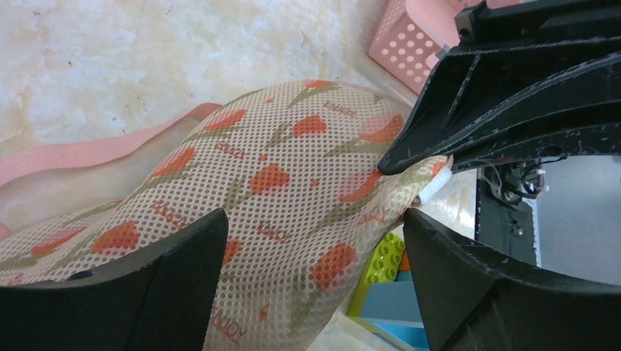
Which side of the photo is the pink strap at pixel x=87, y=153 on, left or right? Answer in JSON.

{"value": "left"}

From the camera's view, which way should the gripper move to get away from the pink strap at pixel x=87, y=153: right or left? Answer in JSON.

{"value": "right"}

